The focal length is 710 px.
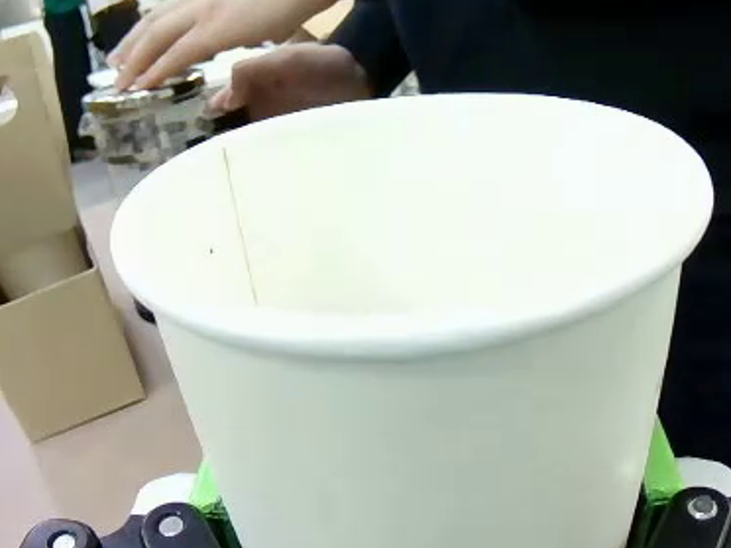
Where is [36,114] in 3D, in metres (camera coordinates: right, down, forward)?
(-0.213, -0.099, 0.421)

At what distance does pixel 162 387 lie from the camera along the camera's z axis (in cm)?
43.9

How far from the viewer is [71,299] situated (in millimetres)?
389

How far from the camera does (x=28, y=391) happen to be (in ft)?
1.287

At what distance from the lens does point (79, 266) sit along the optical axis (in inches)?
19.75

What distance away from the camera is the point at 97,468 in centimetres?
37.5

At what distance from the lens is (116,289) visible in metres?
0.581

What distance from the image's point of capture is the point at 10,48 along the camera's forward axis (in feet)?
1.310

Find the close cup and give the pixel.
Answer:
[427, 387]

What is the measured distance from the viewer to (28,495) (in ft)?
1.177

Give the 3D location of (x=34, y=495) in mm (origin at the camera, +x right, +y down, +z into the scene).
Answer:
(-184, 125, 358)

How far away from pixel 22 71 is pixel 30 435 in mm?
225
